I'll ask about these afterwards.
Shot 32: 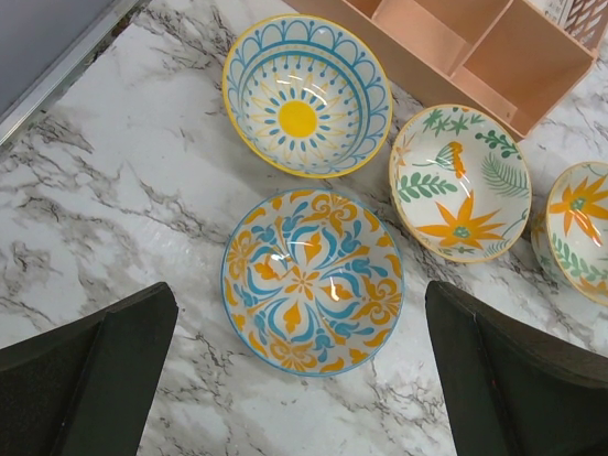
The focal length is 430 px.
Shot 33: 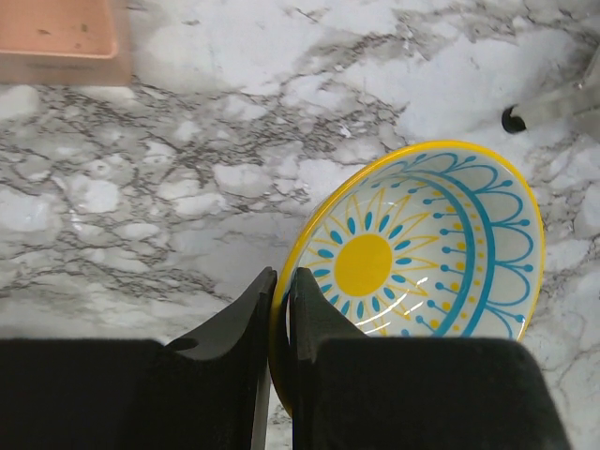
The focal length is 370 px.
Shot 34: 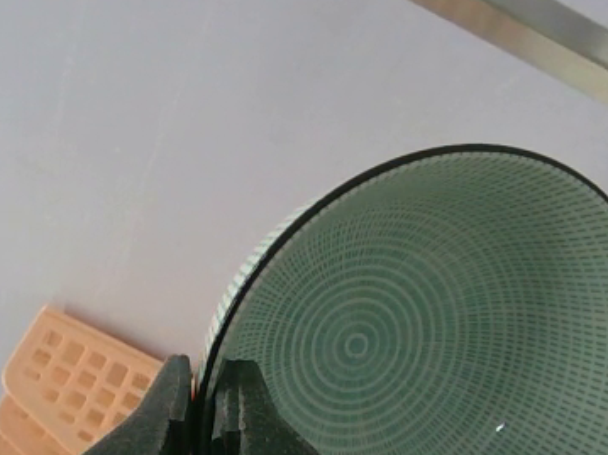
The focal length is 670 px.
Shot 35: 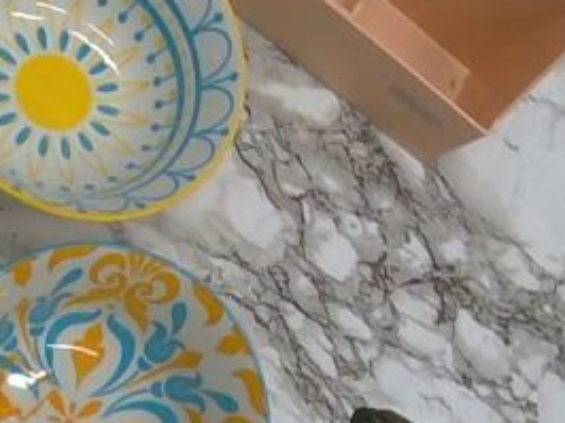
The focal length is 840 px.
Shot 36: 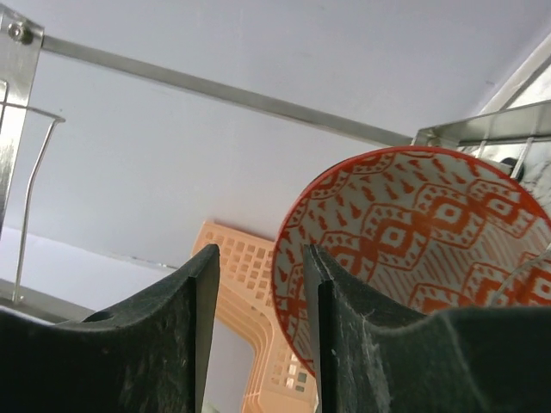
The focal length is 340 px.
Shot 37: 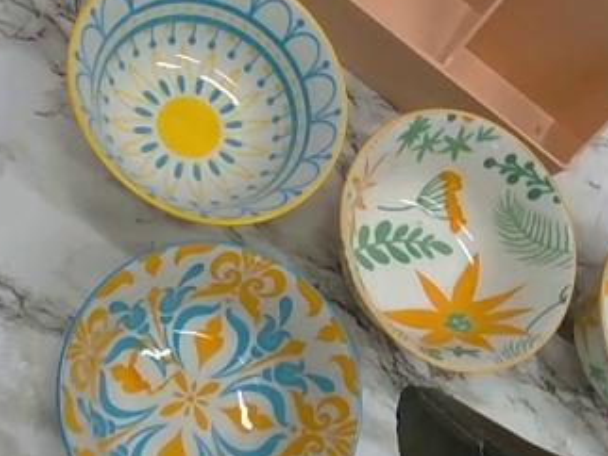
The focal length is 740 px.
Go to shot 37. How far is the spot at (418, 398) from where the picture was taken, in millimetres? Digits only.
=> 139
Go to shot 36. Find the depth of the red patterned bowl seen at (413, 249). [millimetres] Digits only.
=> 158
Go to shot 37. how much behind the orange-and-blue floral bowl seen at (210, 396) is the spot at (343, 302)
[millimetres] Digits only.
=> 50
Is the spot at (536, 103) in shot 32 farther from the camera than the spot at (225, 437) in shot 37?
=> Yes.
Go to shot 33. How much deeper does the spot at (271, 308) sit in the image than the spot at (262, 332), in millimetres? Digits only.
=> 26
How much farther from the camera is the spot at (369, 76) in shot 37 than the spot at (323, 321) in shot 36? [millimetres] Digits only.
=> 318
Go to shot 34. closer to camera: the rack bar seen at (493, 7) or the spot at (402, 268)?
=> spot at (402, 268)
